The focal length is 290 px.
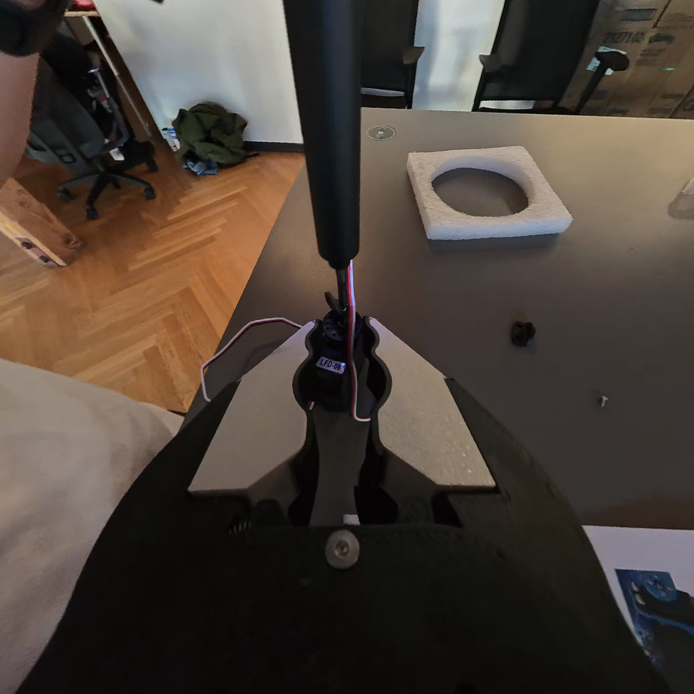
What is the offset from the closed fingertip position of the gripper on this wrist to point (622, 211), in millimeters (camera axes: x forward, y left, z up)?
(104, -245, 107)

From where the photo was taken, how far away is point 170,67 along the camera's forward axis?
6.688 ft

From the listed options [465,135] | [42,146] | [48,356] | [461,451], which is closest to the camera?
[461,451]

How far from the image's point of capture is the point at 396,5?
1550 mm

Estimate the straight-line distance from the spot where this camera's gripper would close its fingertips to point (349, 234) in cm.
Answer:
6.2

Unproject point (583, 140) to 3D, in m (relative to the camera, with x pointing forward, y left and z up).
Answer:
(0.318, -0.259, 0.226)

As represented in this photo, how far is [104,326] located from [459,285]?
190.1 centimetres

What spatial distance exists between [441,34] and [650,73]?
1279mm

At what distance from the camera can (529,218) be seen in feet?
0.782

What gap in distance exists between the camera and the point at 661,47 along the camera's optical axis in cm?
164.6

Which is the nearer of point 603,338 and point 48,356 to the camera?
point 603,338

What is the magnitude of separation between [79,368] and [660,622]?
192.9cm

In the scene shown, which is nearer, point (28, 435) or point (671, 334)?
point (28, 435)

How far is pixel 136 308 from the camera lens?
1.592 meters

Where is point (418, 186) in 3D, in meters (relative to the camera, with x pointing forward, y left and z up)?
(0.265, -0.065, 0.146)

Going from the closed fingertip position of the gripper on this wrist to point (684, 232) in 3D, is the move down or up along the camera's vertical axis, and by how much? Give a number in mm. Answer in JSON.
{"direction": "up", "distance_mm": 82}

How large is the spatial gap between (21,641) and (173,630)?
0.133m

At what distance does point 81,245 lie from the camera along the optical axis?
1.858 meters

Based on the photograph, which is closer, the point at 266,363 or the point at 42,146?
the point at 266,363

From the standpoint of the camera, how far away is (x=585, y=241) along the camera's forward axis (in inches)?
9.46

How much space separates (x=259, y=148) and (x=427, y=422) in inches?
116.20

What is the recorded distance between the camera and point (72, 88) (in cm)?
162.7

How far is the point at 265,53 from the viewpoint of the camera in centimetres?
189.2

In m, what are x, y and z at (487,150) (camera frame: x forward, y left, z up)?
(0.292, -0.141, 0.196)

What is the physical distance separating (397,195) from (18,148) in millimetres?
276

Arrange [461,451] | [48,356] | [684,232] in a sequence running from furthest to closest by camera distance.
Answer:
[48,356] → [684,232] → [461,451]

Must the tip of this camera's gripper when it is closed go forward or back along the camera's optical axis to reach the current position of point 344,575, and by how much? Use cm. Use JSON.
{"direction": "back", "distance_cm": 10.6}
